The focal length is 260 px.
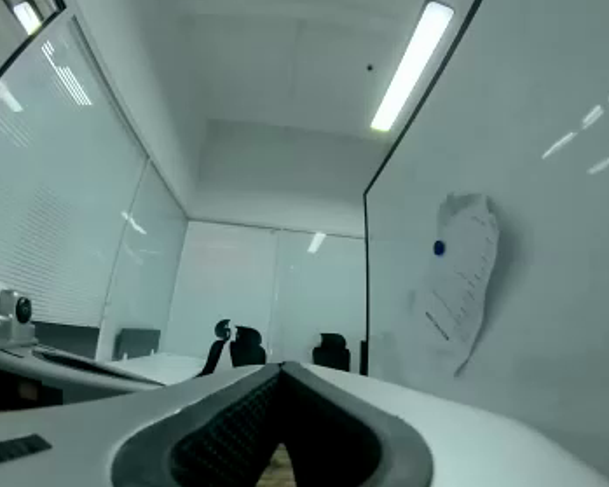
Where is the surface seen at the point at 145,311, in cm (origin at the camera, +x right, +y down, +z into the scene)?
(-143.5, 63.4, 211.9)

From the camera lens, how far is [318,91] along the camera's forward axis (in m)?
2.760

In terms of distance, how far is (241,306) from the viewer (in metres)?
2.847

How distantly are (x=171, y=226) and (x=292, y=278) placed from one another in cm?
145.4

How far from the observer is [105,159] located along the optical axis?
1364 mm

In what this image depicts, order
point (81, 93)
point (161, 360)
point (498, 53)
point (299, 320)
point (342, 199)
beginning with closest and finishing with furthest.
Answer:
1. point (498, 53)
2. point (81, 93)
3. point (161, 360)
4. point (299, 320)
5. point (342, 199)

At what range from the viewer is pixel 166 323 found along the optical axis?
2.602m

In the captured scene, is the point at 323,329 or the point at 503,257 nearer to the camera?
the point at 503,257

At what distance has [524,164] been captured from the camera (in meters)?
0.307

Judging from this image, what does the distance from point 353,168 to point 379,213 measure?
2670mm

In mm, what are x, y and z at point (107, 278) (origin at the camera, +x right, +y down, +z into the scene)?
(-1357, 254, 1535)

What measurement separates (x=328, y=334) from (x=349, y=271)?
2.558 ft

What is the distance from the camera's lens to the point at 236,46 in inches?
85.44

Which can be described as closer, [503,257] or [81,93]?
[503,257]

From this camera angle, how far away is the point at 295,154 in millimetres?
3342

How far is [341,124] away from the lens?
10.645ft

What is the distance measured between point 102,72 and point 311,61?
199.0 cm

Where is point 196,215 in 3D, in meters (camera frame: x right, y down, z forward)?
(-1.316, -0.338, 3.030)

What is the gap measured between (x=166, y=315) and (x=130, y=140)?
183.1cm

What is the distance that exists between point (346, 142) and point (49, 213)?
3.331 meters

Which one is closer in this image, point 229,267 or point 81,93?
point 81,93

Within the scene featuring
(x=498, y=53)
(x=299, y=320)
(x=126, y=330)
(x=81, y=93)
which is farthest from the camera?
(x=299, y=320)

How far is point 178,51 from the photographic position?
1.974m
